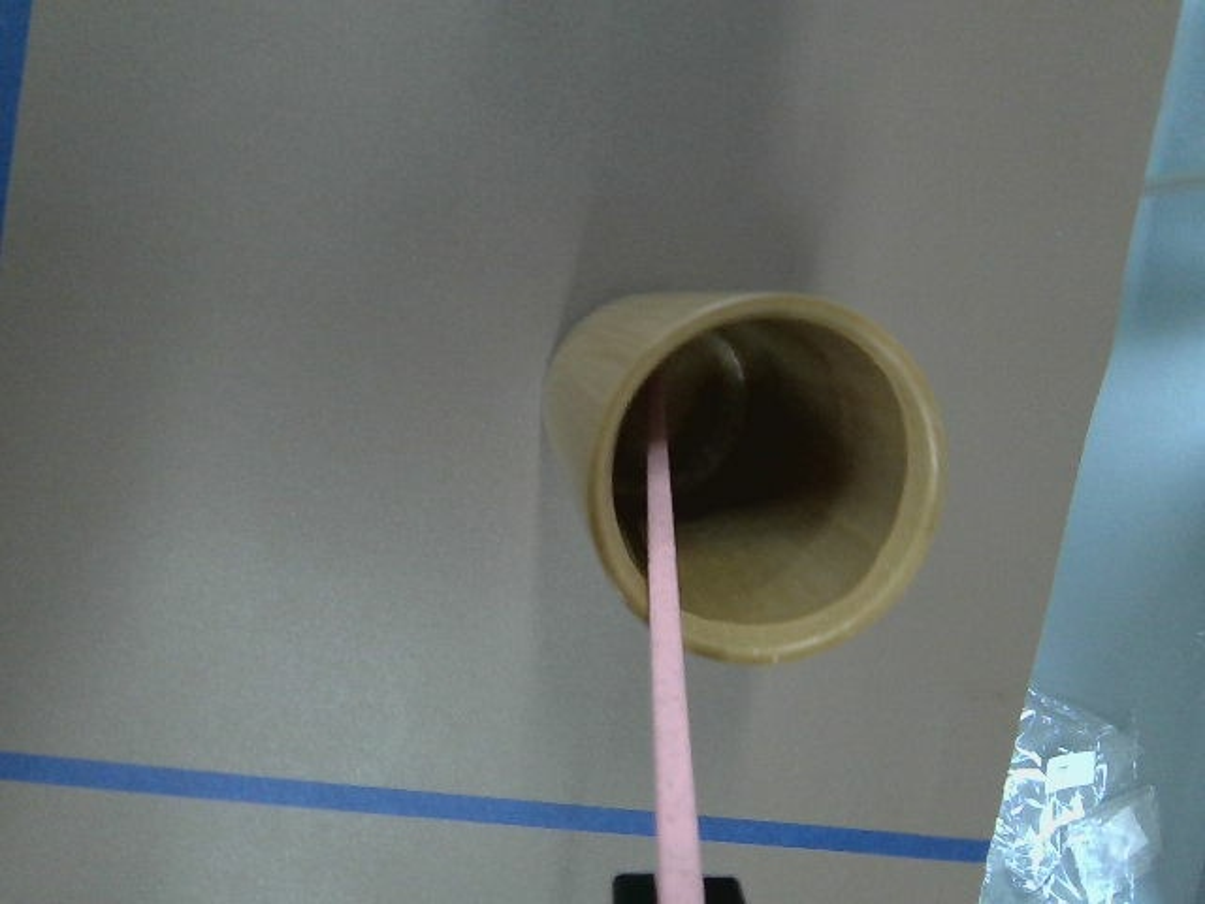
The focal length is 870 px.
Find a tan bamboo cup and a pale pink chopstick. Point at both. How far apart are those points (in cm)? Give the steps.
Tan bamboo cup: at (885, 567), depth ~ 21.0 cm
Pale pink chopstick: at (669, 660), depth ~ 16.8 cm
Offset across the image ~ 5.7 cm
Depth offset = 21.0 - 16.8 = 4.2 cm
Distance = sqrt(offset across the image**2 + depth offset**2) = sqrt(5.7**2 + 4.2**2) = 7.1 cm
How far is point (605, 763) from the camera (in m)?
0.33
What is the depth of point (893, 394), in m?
0.21
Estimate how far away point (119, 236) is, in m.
0.28
